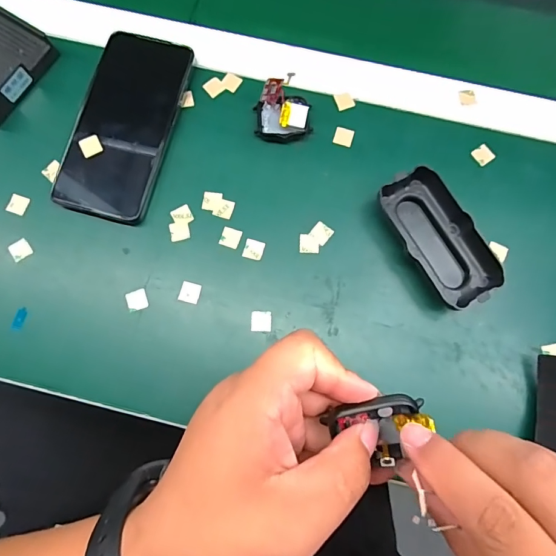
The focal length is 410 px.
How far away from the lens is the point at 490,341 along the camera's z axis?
0.32 meters

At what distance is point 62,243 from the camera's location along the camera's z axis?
0.34 meters

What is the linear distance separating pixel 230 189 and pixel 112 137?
0.11m

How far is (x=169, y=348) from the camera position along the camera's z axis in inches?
12.67

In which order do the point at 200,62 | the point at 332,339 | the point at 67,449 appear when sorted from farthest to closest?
1. the point at 67,449
2. the point at 200,62
3. the point at 332,339

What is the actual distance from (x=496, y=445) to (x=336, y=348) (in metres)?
0.16

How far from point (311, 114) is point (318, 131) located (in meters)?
0.02

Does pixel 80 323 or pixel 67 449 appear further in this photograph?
pixel 67 449

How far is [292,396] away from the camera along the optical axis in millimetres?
174

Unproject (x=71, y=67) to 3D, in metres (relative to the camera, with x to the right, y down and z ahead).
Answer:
(-0.188, -0.191, 0.370)

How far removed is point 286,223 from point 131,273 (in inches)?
5.21

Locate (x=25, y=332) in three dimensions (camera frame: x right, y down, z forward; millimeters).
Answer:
(-201, 43, 325)

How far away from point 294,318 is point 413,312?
9.6 centimetres

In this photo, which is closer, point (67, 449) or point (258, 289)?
point (258, 289)

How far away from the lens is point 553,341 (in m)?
0.32

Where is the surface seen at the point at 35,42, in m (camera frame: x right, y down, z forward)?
(-0.212, -0.206, 0.356)

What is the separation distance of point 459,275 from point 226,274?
18.6cm

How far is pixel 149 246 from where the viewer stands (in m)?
0.34

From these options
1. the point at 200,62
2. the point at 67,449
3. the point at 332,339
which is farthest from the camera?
the point at 67,449

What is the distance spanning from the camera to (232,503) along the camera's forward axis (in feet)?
0.52

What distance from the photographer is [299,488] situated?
0.16 meters

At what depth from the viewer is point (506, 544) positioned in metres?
0.15
